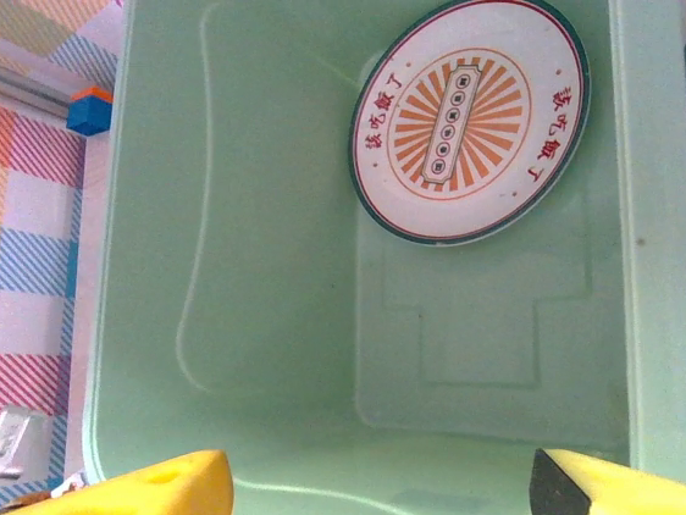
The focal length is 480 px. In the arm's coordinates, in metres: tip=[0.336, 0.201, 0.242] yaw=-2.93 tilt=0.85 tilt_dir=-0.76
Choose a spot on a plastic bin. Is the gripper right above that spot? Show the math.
Plastic bin: pixel (656, 245)
Spot straight below the gripper: (592, 421)
Error right in the image ≈ 0.050 m
Error up in the image ≈ 0.046 m
Image right, in the arm's axes = (cos(yaw), sin(yaw)) = (cos(-2.93), sin(-2.93)) = (-0.978, -0.210)
Image up, in the arm's axes = (-sin(yaw), cos(yaw)) = (0.210, -0.978)
Move = error right * image right + error up * image up = 0.050 * (-0.978, -0.210) + 0.046 * (0.210, -0.978) = (-0.039, -0.055) m
Target = tip + move = (0.336, 0.201) + (-0.039, -0.055) = (0.297, 0.146) m
Distance to move = sqrt((-0.039)^2 + (-0.055)^2) = 0.067 m
Lined up (within 0.02 m)? 0.067 >= 0.02, so no
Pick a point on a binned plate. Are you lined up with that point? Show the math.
Binned plate: pixel (468, 116)
Spot straight below the gripper: (592, 421)
Error right in the image ≈ -0.059 m
Error up in the image ≈ 0.209 m
Image right, in the arm's axes = (cos(yaw), sin(yaw)) = (cos(-2.93), sin(-2.93)) = (-0.978, -0.210)
Image up, in the arm's axes = (-sin(yaw), cos(yaw)) = (0.210, -0.978)
Move = error right * image right + error up * image up = -0.059 * (-0.978, -0.210) + 0.209 * (0.210, -0.978) = (0.102, -0.192) m
Target = tip + move = (0.336, 0.201) + (0.102, -0.192) = (0.438, 0.009) m
Distance to move = sqrt(0.102^2 + (-0.192)^2) = 0.217 m
Lined up (within 0.02 m)? 0.217 >= 0.02, so no
